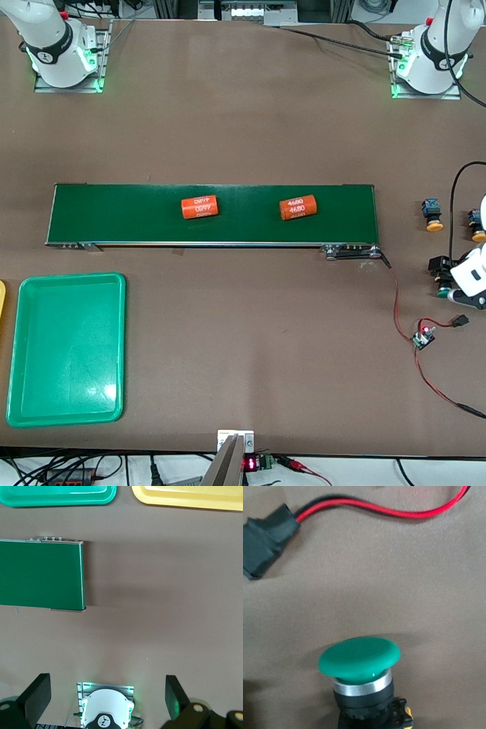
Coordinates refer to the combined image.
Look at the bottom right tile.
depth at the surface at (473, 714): 166 millimetres.
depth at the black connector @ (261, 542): 139 millimetres.
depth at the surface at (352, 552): 153 millimetres.
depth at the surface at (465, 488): 141 millimetres.
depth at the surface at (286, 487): 148 millimetres.
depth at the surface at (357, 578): 155 millimetres.
